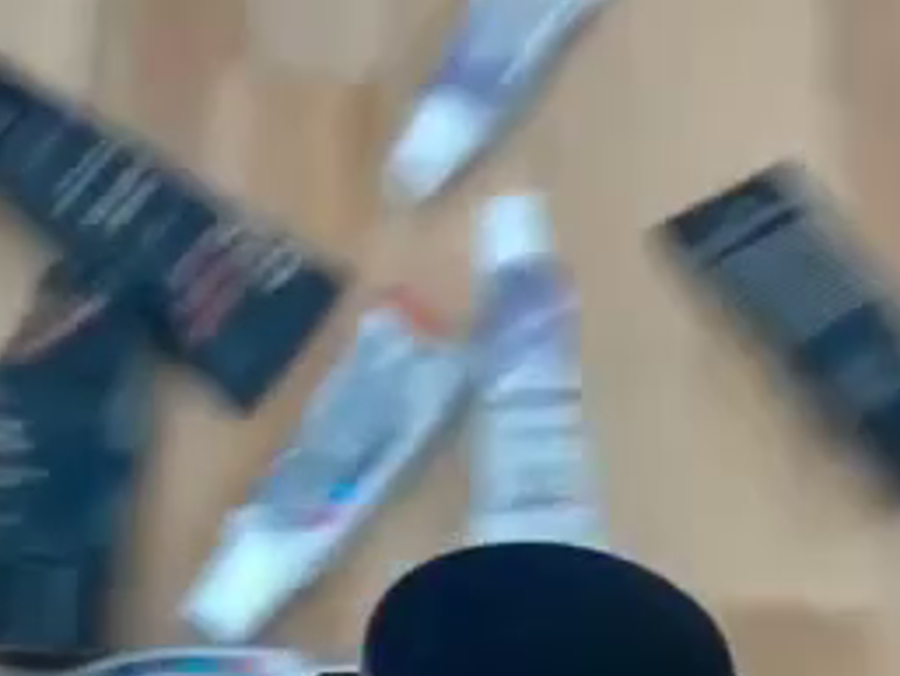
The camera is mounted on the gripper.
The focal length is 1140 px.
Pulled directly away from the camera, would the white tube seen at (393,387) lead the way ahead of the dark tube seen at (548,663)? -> Yes.
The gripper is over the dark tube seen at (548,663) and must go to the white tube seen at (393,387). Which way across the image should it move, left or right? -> Left.
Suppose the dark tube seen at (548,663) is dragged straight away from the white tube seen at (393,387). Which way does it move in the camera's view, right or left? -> Right.
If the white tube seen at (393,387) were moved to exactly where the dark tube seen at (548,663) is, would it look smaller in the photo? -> No.
